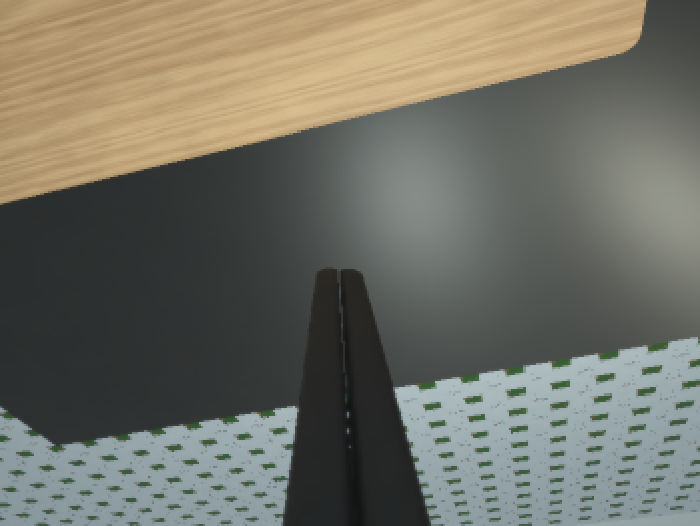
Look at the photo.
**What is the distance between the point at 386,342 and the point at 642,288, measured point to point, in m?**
Just about 0.273 meters.

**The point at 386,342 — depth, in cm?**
Looks like 60.6 centimeters.

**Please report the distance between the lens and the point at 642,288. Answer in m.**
The camera is 0.568 meters from the point at 642,288.

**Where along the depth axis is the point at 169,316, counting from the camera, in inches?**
Looks like 21.1 inches.

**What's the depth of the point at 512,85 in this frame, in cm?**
Estimated at 36.5 centimeters.

